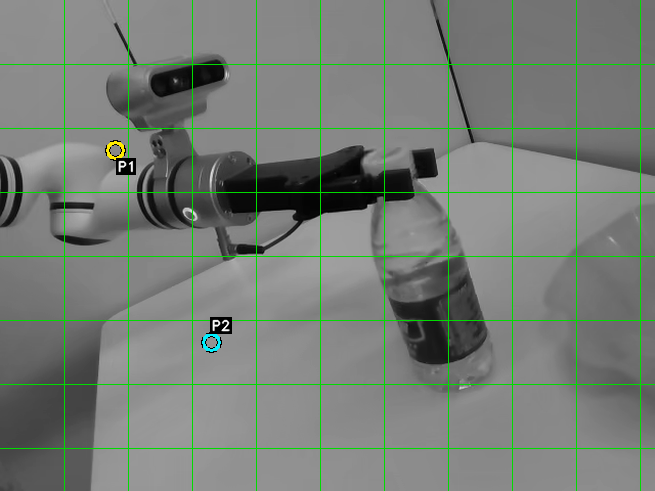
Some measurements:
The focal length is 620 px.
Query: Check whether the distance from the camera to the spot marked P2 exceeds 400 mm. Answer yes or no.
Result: yes
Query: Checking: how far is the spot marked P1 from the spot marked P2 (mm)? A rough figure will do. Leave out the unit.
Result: 289
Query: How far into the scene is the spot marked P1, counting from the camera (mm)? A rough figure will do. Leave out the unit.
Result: 780
